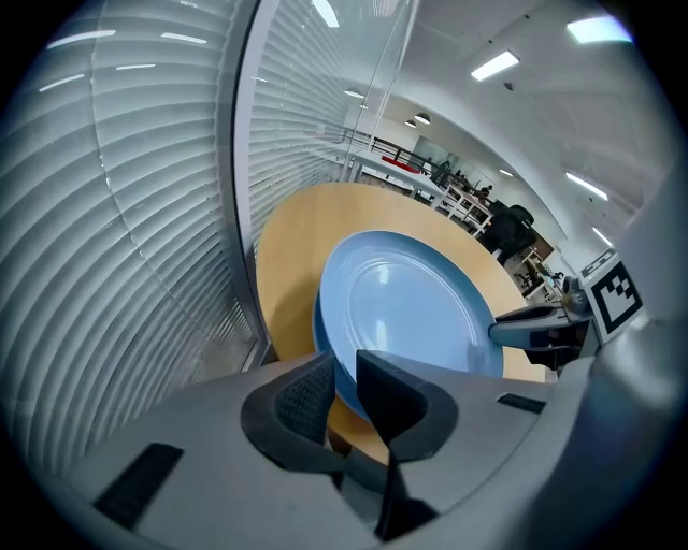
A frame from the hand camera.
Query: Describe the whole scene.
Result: A wrist or hand-held gripper camera looks over a light wooden table with blue plates on it. White window blinds cover the left side, and an office with desks, chairs and ceiling lights stretches into the background. A second gripper with a black-and-white square marker is visible on the right.
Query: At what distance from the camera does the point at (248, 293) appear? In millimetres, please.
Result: 387 millimetres
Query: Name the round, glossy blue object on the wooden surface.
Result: A plate
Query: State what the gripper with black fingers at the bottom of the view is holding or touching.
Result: It appears to be at the near edge of the blue plates, with its fingers around the rim.
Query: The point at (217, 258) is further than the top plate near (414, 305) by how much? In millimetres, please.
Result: 90 millimetres
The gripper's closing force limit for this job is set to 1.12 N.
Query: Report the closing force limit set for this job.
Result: 1.12 N
